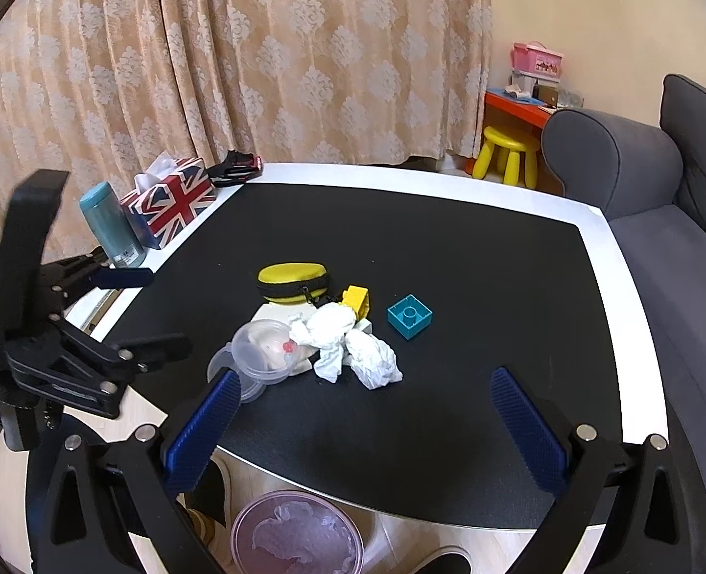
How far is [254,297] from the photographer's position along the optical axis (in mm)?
353

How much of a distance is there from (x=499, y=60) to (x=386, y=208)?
138.1 centimetres

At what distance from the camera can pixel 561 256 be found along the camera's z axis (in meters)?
0.354

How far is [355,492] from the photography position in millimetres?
197

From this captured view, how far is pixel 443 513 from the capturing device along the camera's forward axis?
0.176 metres

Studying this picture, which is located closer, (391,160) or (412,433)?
(412,433)

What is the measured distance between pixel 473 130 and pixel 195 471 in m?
1.518

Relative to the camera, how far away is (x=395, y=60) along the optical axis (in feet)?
3.091

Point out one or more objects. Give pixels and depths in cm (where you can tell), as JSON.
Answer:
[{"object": "yellow case", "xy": [293, 280], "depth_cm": 29.0}, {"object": "table", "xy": [461, 223], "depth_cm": 41.9}, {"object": "trash bin", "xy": [296, 545]}, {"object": "clear plastic cup", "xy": [265, 347]}, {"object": "crumpled tissue", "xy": [373, 361], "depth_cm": 24.6}]

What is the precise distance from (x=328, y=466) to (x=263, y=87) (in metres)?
1.178

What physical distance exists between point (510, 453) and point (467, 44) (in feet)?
4.763

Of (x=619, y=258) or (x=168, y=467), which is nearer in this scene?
(x=168, y=467)

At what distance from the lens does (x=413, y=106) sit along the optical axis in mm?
1137

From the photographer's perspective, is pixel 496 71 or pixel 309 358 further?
pixel 496 71

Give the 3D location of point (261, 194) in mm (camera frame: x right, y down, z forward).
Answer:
(-175, -177, 539)

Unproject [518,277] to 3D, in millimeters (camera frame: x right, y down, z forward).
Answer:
(206, -12, 336)

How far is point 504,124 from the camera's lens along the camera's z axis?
1.279 metres

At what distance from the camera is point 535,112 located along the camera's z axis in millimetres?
849
